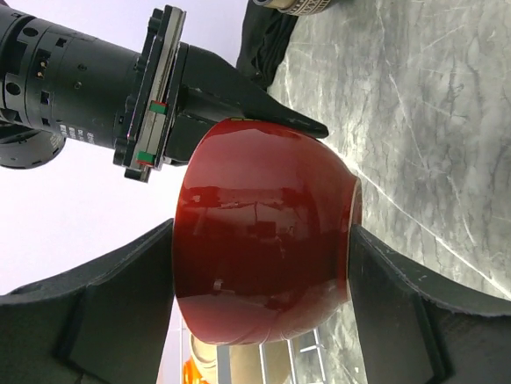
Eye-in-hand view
Q1. How far apart are the jaw tips and the tan bowl @ (244, 362)? Use mm. Number only.
A1. 199

Q2. Looking at this frame, how far are the fingertips from the red bowl @ (269, 201)? Use mm. Number only.
A2. 30

